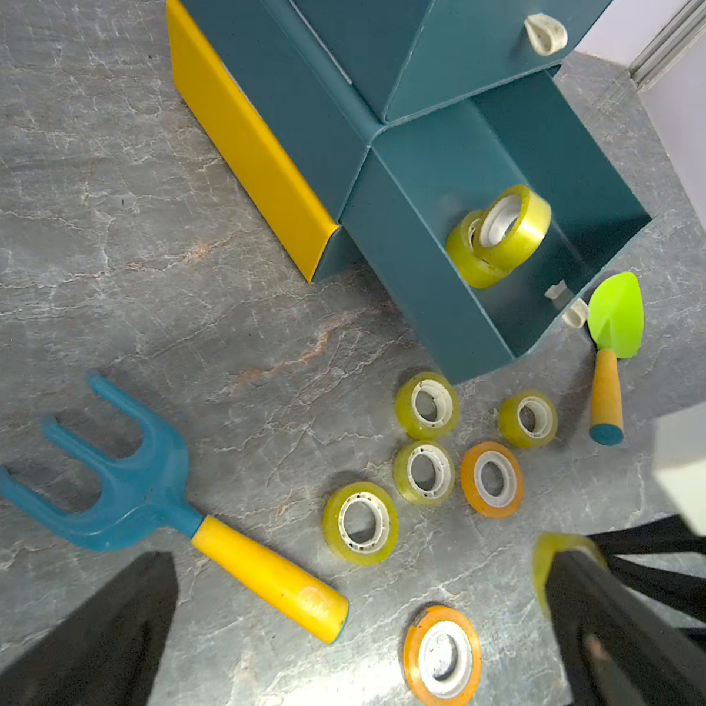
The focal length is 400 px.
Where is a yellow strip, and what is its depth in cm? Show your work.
Pixel: (280, 192)
Endpoints: (169, 32), (322, 252)
Span in pixels = sqrt((322 - 169)^2 + (252 - 32)^2) = 268 px
Real span ≈ 20.1 cm
Depth = focal length * real span / span in pixels = 400 * 20.1 / 268 = 30.0 cm
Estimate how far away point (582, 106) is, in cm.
57.0
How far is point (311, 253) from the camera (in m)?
0.29
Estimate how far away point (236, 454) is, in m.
0.27
